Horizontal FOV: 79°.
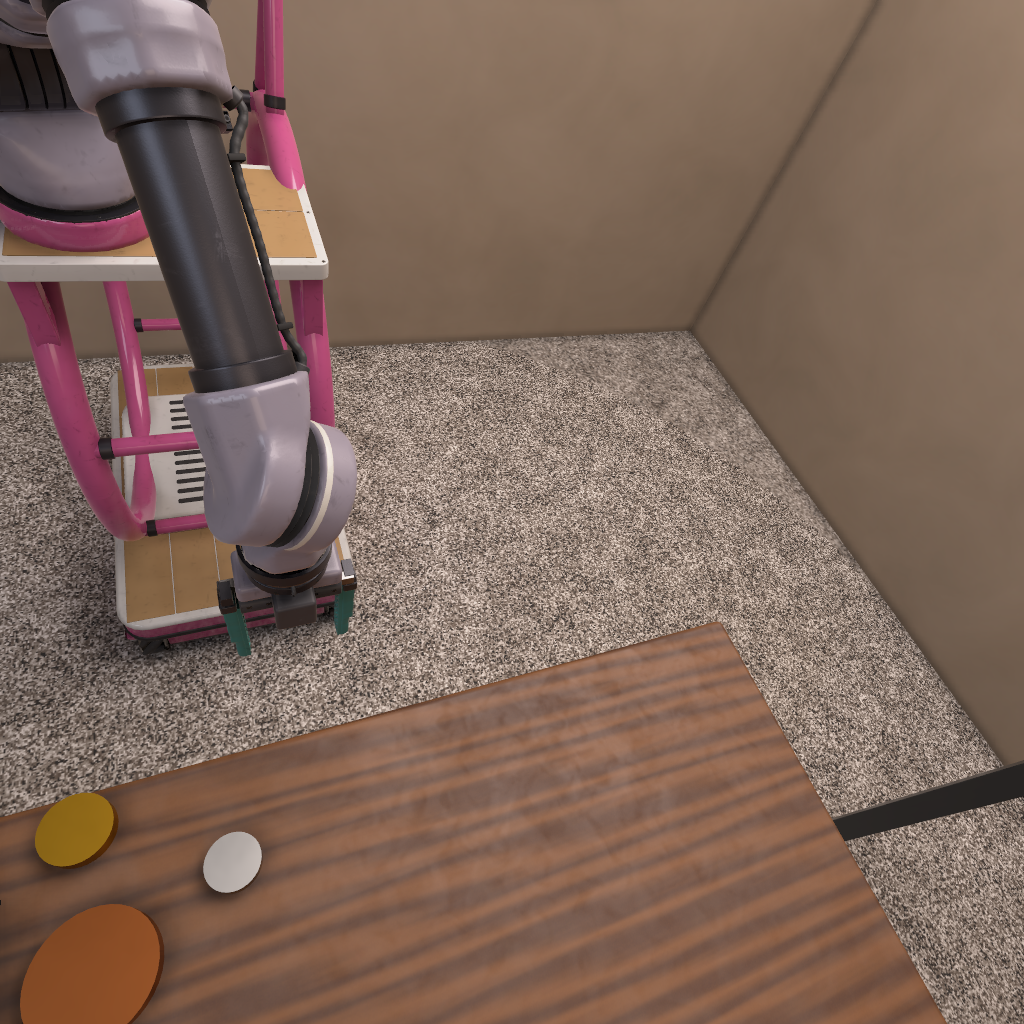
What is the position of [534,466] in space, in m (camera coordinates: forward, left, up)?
(2.087, -0.075, 0.152)

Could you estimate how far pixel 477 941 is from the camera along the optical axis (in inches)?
26.67

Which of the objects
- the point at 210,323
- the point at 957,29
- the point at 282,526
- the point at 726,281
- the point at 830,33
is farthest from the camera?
the point at 726,281

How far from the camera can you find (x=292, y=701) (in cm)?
146.9

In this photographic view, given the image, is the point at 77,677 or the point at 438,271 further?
the point at 438,271

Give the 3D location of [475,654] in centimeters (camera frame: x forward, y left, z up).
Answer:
(164.6, 9.6, -37.6)

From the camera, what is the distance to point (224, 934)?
2.069ft

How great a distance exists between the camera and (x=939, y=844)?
1643 millimetres

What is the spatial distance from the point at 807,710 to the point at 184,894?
1655mm

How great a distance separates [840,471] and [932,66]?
1.186m

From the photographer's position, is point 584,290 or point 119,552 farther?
point 584,290

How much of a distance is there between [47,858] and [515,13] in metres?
1.894

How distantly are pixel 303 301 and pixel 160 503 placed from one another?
0.741 metres

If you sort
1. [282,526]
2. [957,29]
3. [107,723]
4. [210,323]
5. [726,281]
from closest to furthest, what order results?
[210,323], [282,526], [107,723], [957,29], [726,281]

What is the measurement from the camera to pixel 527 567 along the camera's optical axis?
6.053ft

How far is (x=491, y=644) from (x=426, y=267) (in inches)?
48.99

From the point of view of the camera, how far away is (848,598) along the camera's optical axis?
2.074m

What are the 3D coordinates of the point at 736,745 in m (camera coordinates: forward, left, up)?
(0.883, -0.318, -0.331)

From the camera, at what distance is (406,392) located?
84.53 inches

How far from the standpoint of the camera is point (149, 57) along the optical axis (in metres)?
0.303

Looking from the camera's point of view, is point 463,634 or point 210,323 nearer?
point 210,323

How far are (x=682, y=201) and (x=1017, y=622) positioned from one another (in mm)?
1681

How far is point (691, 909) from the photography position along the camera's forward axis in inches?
29.37
